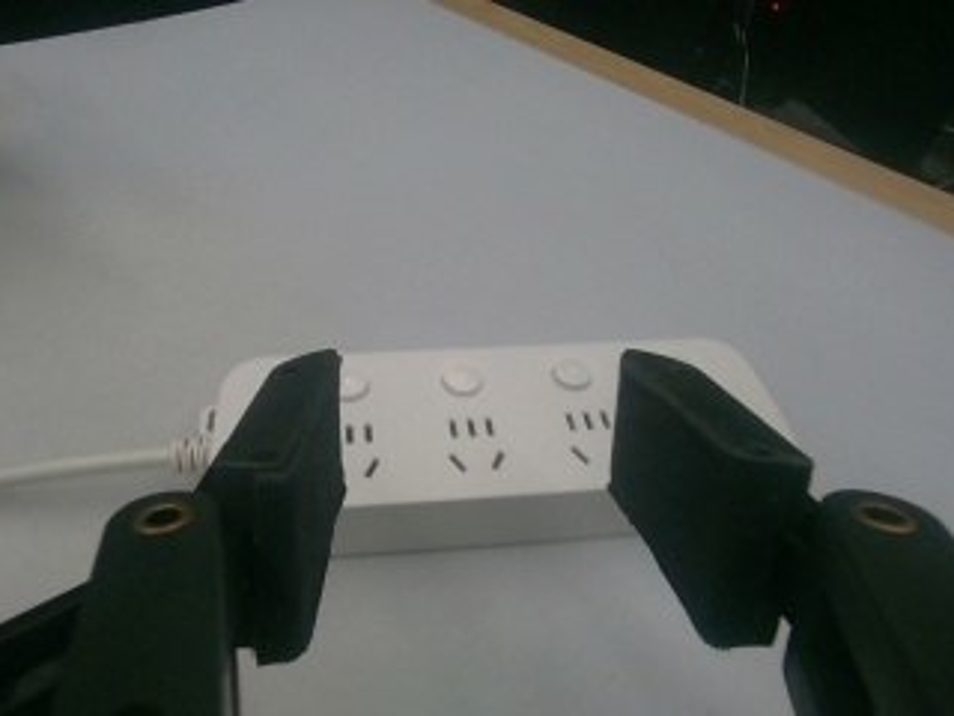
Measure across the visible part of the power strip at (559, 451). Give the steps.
True size ≈ 7.3 cm
Endpoints: (556, 348), (563, 539)
Size in pixels = √((563 − 556)² + (539 − 348)²) = 191 px
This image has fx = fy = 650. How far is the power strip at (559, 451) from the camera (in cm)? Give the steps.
Depth = focal length × true size / size in pixels = 650 × 7.3 / 191 = 24.8 cm
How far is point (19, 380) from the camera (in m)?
0.273
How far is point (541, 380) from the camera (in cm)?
24.5
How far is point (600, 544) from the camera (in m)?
0.234
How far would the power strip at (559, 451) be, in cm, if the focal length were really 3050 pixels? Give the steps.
Depth = focal length × true size / size in pixels = 3050 × 7.3 / 191 = 116.6 cm
